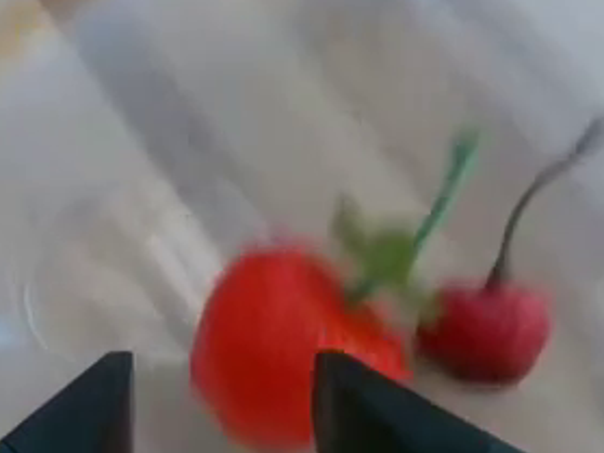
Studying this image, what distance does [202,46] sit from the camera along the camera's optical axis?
0.176 metres

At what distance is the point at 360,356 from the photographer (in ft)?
0.427

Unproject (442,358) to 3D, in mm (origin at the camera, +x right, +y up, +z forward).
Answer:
(28, -28, 154)

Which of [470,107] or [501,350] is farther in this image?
[470,107]

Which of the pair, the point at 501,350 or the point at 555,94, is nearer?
the point at 501,350

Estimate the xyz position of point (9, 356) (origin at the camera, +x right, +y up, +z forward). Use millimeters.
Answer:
(-71, -32, 161)

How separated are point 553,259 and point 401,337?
0.040m

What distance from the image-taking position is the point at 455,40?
17.7 centimetres

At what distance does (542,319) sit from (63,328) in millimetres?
106

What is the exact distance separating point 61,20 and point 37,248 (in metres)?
0.059

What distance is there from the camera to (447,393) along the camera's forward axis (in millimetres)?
162

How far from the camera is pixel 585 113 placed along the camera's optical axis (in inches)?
6.89

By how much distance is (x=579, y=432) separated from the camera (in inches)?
6.45

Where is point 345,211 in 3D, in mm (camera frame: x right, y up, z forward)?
(9, 3, 170)

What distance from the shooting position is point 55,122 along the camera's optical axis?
0.171 m

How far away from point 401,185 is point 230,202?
0.131 ft

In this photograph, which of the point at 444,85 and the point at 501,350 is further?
the point at 444,85

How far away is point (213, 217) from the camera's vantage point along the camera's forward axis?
169 mm

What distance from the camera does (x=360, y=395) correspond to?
8.9 cm

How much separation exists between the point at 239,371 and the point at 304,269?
2.3 cm

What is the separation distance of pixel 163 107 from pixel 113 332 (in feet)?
0.186
